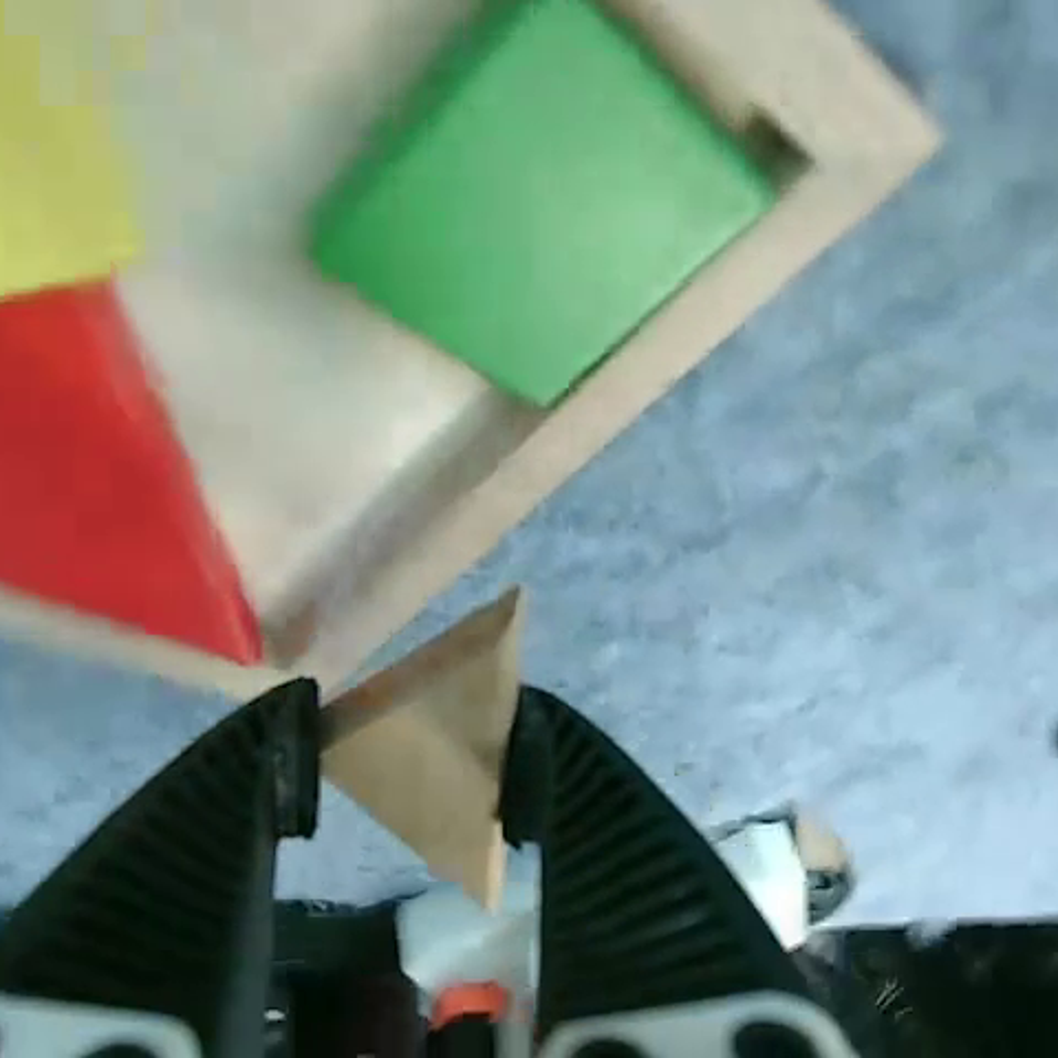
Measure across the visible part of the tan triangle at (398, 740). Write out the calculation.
True size ≈ 2.2 cm
Edge pixels: (325, 734), (505, 749)
Size in pixels = √((505 - 325)² + (749 - 734)²) = 181 px
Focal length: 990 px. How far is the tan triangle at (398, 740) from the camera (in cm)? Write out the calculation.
Depth = focal length × true size / size in pixels = 990 × 2.2 / 181 = 12.0 cm
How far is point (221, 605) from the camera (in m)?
0.140
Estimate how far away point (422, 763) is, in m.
0.117
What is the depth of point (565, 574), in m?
0.160
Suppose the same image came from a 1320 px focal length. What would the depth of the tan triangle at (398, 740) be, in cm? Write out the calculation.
Depth = focal length × true size / size in pixels = 1320 × 2.2 / 181 = 16.0 cm
